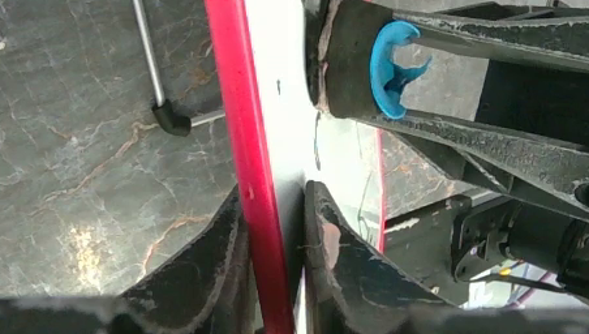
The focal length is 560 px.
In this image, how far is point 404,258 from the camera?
49.3 cm

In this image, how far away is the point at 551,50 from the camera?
17.0 cm

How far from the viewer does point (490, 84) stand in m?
0.220

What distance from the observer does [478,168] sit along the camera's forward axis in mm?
211

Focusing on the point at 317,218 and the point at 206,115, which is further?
the point at 206,115

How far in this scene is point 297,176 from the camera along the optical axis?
0.434 ft

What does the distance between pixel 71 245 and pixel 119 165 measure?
0.162 ft

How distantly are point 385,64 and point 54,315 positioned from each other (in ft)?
0.445

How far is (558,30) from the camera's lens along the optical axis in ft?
0.554

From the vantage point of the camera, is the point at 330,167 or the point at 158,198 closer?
the point at 330,167

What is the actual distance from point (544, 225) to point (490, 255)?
5.9cm

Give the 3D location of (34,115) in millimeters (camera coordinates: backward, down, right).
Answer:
(-271, -25, -127)

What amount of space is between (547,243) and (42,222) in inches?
17.57

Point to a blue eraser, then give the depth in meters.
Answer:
[388,71], 0.161 meters

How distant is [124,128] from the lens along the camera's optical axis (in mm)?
301

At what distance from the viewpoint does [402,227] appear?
481 millimetres

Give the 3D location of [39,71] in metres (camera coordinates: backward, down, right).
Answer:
(-0.266, -0.046, -0.123)

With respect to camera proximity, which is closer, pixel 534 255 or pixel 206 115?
pixel 206 115
